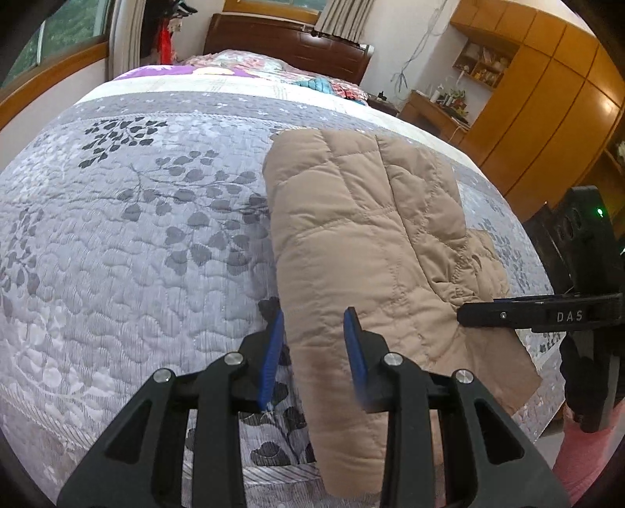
Input: Identify the one closer to the camera: the surface at (399, 292) or the surface at (361, 450).
(a) the surface at (399, 292)
(b) the surface at (361, 450)
Output: b
Input: the surface at (339, 415) vs the surface at (387, 111), which is further away
(a) the surface at (387, 111)
(b) the surface at (339, 415)
Output: a
Input: For the surface at (452, 290) and the surface at (299, 256), whose distance to the camera is larger?
(a) the surface at (452, 290)
(b) the surface at (299, 256)
Output: a
Input: What's the distance from my viewpoint to the surface at (364, 90)?
(a) 0.332 m
(b) 1.223 m
(c) 2.347 m
(d) 0.637 m
Output: c
Input: In the actual world, the surface at (364, 90) is how far from the surface at (399, 292)?
(a) 5.029 m
(b) 3.056 m
Output: b
Input: Estimate, in the real 3D scene, the distance from the surface at (452, 290) to the surface at (361, 450).
(a) 0.038 m
(b) 0.075 m
(c) 0.294 m
(d) 0.149 m
Output: d
